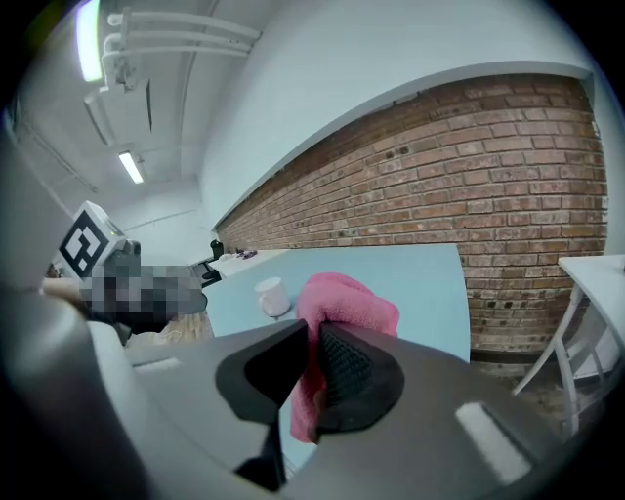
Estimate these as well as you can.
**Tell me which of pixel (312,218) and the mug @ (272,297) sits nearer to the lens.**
Should be the mug @ (272,297).

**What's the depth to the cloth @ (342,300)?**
It's 9.8 cm away.

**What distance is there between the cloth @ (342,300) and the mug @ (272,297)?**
33.0 cm or so.

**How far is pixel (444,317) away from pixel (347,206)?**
roughly 71.7 cm

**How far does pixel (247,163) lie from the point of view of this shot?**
Around 119.2 cm.

